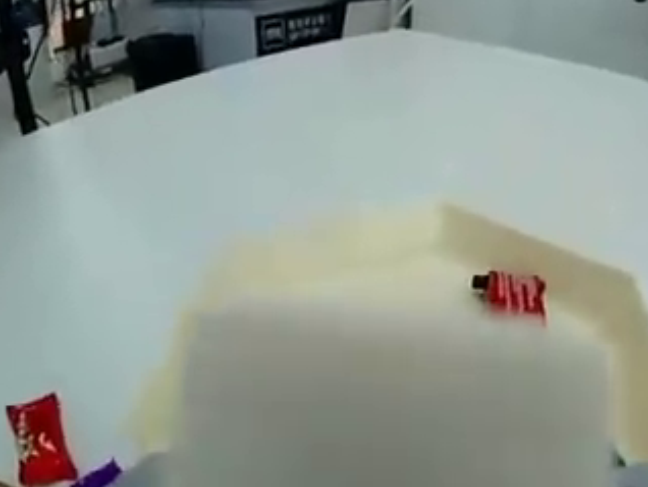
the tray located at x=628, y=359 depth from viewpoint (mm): 149
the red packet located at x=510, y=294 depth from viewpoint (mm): 198
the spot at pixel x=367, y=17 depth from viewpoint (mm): 2109
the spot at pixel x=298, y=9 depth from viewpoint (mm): 1864
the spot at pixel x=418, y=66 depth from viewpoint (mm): 602
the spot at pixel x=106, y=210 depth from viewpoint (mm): 317
